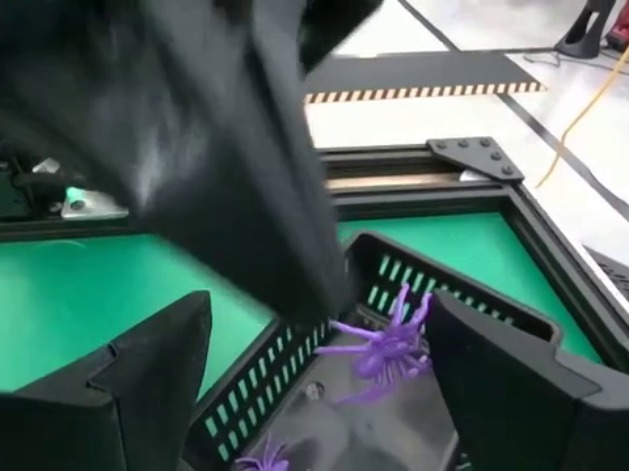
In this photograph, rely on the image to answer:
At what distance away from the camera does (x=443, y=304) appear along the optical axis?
98mm

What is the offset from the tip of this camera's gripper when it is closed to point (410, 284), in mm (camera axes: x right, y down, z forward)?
(55, 10, 145)

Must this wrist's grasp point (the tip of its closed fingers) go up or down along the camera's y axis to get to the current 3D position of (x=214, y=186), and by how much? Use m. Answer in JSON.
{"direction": "up", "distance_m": 0.027}

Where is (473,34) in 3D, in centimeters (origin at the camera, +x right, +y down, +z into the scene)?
(114.8, -146.2, 319.1)

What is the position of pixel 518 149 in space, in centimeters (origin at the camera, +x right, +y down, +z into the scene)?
(101.5, -43.0, 222.1)

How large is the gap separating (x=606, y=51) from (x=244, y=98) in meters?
3.957

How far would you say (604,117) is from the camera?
2.507 m

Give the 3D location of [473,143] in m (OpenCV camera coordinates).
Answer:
(0.138, -0.081, 0.385)

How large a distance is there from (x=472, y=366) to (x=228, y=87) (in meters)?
0.069

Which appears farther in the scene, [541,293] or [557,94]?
[557,94]

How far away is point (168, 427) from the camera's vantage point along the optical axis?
75 millimetres

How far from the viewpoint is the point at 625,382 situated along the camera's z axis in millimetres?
66

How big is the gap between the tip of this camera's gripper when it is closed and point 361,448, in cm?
14.1

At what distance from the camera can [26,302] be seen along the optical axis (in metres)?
0.256

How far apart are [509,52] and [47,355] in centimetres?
345.9

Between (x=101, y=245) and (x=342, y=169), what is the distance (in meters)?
0.199

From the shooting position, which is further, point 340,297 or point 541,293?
point 541,293

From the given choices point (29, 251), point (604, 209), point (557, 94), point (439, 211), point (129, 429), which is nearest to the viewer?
point (129, 429)

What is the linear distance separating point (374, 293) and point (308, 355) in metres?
0.060

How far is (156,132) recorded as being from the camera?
0.069 meters

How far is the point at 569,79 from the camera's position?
111.73 inches

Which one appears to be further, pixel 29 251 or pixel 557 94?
pixel 557 94

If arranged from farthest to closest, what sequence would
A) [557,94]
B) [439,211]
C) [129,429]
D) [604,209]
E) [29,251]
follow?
[557,94] → [604,209] → [439,211] → [29,251] → [129,429]

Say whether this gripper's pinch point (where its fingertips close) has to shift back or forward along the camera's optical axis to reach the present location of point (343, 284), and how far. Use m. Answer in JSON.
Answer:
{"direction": "back", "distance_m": 0.030}

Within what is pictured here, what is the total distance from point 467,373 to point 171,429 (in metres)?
0.059

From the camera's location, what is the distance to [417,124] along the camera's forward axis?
43.5 centimetres

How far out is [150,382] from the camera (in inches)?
2.61
